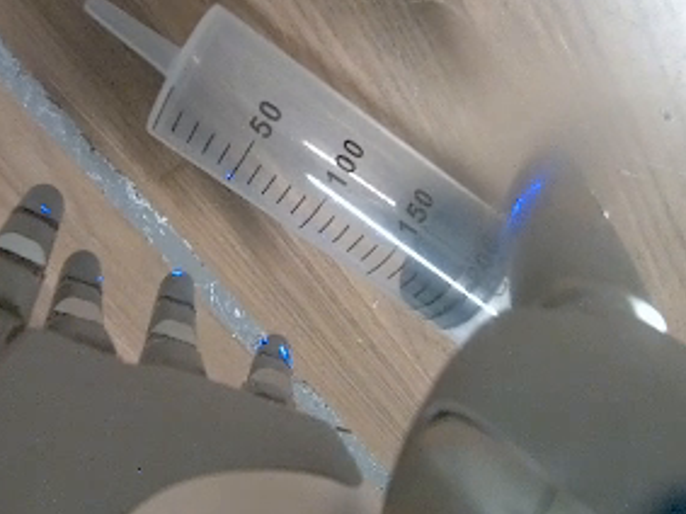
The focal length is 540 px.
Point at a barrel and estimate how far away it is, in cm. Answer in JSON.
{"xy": [330, 187], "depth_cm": 18.0}
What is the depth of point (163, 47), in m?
0.212
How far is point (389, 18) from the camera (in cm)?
18.7
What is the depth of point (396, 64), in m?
0.196
